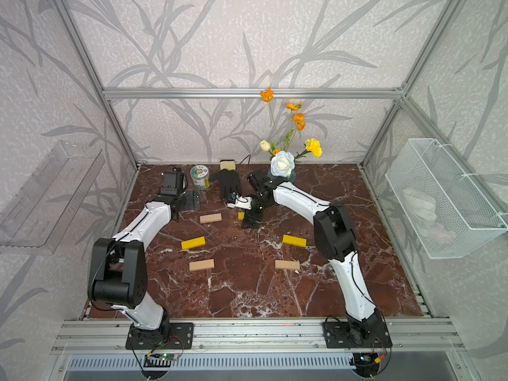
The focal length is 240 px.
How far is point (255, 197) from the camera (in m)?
0.88
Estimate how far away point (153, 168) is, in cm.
122.8
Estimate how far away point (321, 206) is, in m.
0.63
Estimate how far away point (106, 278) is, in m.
0.47
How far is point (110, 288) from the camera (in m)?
0.46
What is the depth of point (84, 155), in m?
0.89
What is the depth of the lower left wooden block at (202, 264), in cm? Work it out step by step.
Physical span ≈ 9.2 cm
Opposite edges: (189, 266), (214, 263)
Apparent span = √((214 - 189)² + (266 - 263)²) = 25 px
Depth = focal length × physical span / apparent span = 240 × 9.2 / 25 = 88.3 cm
